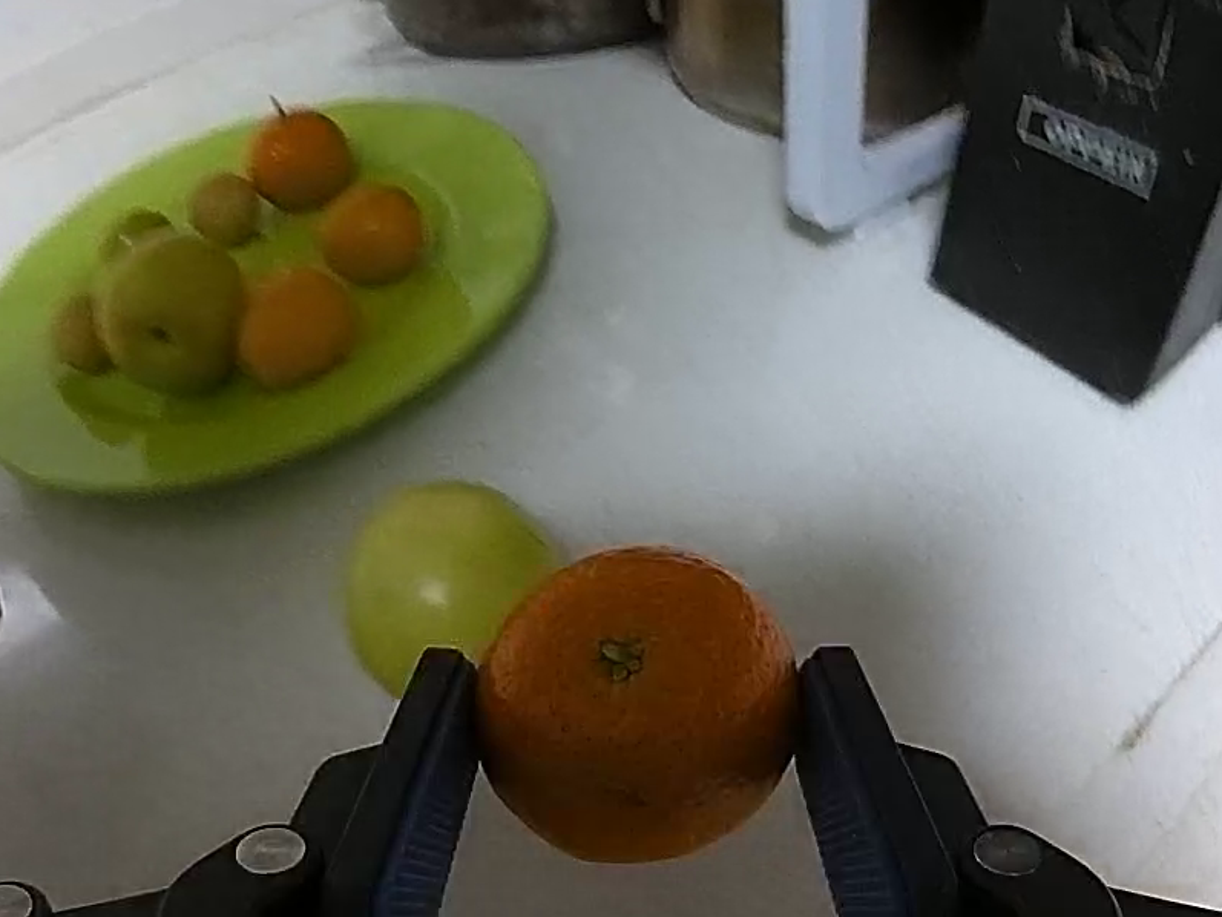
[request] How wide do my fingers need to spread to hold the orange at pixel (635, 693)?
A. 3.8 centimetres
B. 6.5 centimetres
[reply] A.
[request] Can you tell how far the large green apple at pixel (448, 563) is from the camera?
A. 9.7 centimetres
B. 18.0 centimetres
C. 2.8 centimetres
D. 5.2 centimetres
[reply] B.
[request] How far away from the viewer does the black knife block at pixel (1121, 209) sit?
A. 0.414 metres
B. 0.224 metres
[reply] B.
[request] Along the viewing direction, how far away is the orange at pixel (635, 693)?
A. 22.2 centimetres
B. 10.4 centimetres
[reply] B.
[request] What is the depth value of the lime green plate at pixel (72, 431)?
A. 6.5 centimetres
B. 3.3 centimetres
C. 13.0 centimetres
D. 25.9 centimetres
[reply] D.
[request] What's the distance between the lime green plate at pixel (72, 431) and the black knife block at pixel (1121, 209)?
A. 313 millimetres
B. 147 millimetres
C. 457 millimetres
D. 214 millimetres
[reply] A.
